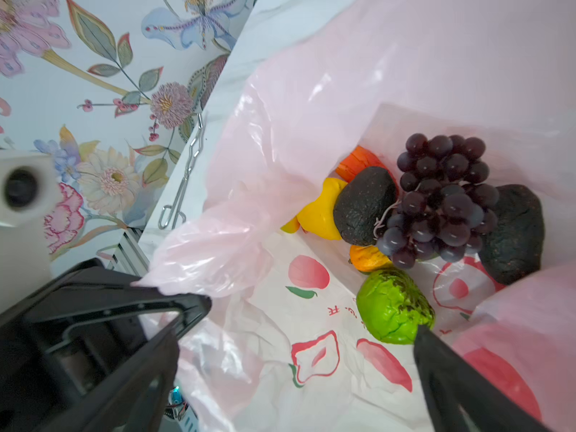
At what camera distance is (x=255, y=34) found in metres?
0.462

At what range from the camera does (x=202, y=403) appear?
0.136 m

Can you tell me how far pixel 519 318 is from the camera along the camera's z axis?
0.180 m

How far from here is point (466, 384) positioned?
0.225 ft

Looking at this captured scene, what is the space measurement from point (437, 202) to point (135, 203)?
0.594 meters

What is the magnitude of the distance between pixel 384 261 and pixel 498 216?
0.107m

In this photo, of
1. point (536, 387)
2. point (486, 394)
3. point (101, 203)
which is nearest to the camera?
point (486, 394)

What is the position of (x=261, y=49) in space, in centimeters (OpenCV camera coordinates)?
(-5.0, -29.4, 44.8)

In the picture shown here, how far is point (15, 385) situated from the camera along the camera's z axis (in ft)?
0.376

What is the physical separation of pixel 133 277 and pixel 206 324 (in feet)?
0.163

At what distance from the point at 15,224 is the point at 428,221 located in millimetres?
250

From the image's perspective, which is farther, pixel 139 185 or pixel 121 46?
pixel 139 185

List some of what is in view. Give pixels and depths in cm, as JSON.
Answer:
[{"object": "grapes", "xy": [440, 198], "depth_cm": 18.7}, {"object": "fruits", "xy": [424, 224], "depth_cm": 18.5}, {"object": "lemon", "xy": [320, 215], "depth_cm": 27.5}, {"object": "lime", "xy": [393, 306], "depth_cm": 22.9}]

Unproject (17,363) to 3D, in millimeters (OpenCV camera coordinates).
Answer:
(-122, 62, 115)

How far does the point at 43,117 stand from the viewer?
15.28 inches

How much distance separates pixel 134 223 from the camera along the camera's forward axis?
1.902 ft

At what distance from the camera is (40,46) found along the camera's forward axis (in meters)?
0.348

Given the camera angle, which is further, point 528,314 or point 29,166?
point 528,314
